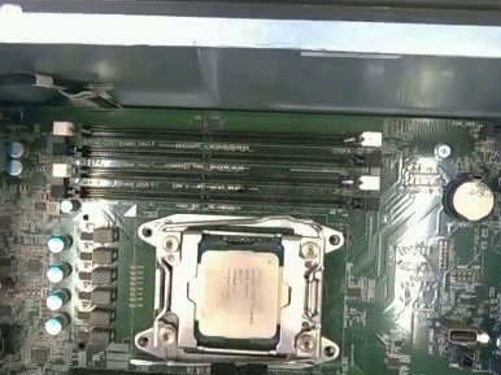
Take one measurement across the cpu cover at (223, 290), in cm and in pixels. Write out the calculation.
Physical size ~ 8.2 cm
Edge pixels: (156, 288), (321, 293)
Size in pixels = sqrt((321 - 156)**2 + (293 - 288)**2) = 165 px
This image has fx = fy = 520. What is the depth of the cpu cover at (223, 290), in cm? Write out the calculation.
Distance from the camera = focal length * physical size / size in pixels = 520 * 8.2 / 165 = 25.8 cm
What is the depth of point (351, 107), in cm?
23.5
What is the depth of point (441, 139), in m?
0.26
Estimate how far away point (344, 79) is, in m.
0.19
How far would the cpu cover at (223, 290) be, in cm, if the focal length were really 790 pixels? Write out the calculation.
Distance from the camera = focal length * physical size / size in pixels = 790 * 8.2 / 165 = 39.3 cm
